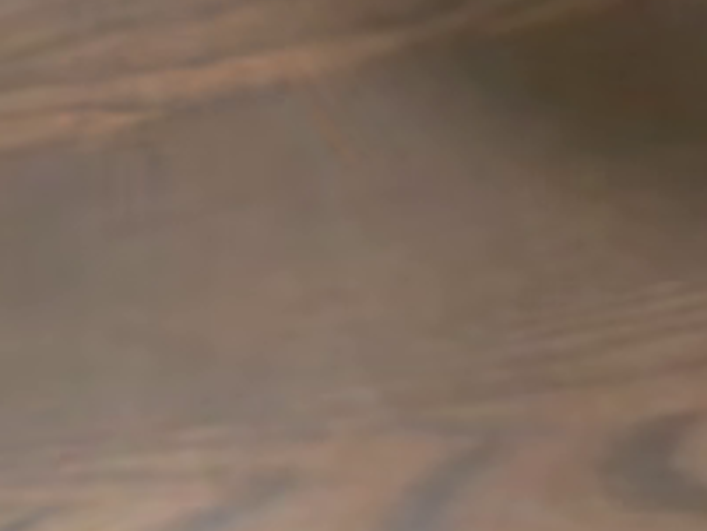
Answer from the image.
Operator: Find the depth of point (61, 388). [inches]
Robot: 20.2 inches
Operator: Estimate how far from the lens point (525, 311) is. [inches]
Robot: 20.0 inches
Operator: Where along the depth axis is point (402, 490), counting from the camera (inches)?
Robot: 19.2 inches
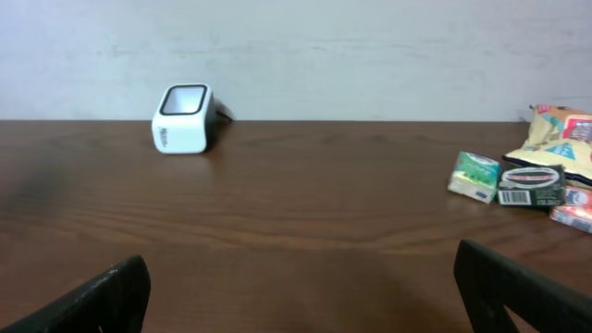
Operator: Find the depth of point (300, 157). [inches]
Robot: 19.3 inches
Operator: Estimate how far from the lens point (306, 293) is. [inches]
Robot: 10.8 inches
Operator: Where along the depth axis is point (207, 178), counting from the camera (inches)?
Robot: 17.6 inches
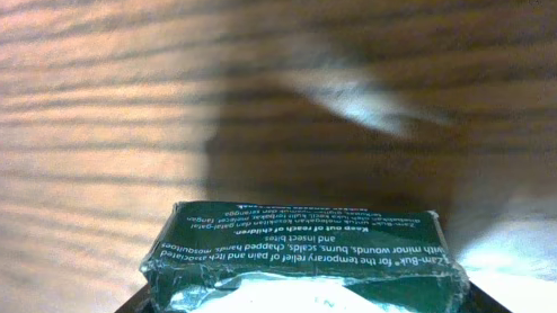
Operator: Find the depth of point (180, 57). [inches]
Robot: 3.5 inches
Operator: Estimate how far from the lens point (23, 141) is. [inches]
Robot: 4.9 inches
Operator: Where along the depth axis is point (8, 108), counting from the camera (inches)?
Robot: 4.6 inches
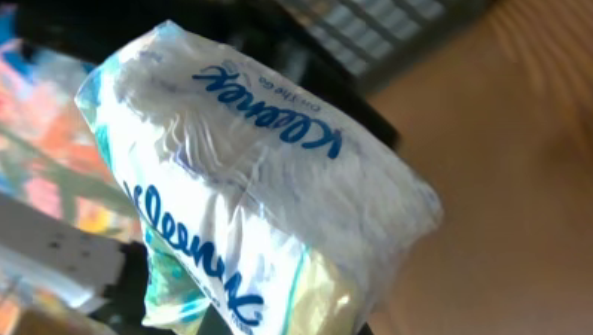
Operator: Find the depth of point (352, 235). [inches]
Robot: 2.8 inches
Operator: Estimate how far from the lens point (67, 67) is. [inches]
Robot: 38.5 inches
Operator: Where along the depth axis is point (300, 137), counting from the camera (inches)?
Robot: 3.2 inches
